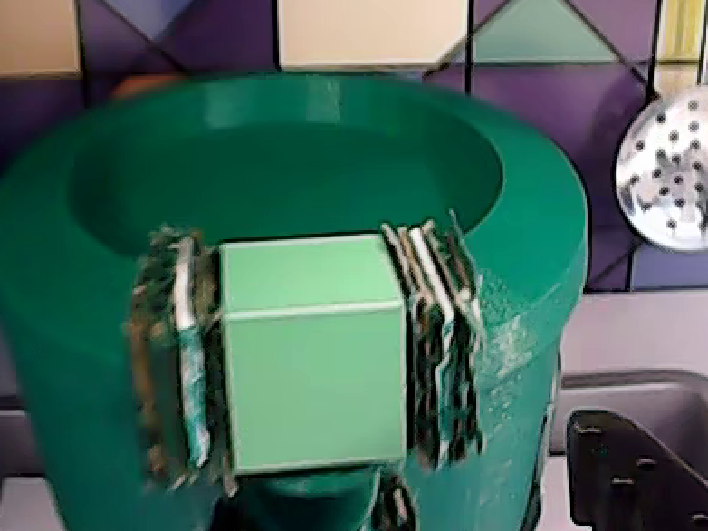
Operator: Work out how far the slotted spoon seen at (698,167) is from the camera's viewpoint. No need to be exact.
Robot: 337 mm.
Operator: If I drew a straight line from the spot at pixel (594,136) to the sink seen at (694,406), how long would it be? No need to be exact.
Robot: 85 mm.
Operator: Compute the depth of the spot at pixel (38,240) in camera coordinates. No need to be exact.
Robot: 185 mm.
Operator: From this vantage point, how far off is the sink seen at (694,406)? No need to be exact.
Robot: 332 mm.
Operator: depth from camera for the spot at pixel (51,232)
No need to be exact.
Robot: 186 mm.
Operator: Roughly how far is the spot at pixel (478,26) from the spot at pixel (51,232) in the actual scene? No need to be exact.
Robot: 177 mm.
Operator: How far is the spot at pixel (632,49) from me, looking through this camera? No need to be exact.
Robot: 339 mm.
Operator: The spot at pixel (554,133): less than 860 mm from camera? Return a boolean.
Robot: True
